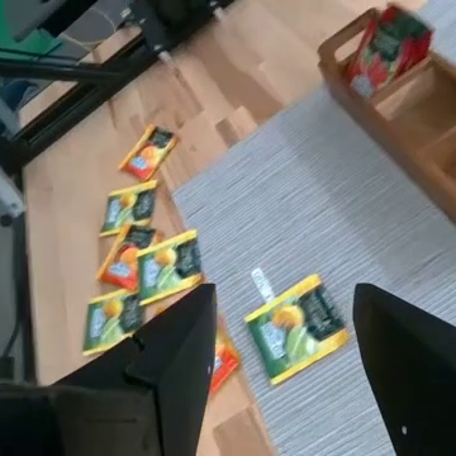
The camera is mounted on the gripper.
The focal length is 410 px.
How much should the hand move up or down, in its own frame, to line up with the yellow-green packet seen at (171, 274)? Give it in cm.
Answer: Down: 14.3 centimeters
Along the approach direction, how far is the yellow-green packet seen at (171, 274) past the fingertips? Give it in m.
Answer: 0.296 meters
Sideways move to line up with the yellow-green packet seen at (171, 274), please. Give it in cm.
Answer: Left: 9.7 centimeters
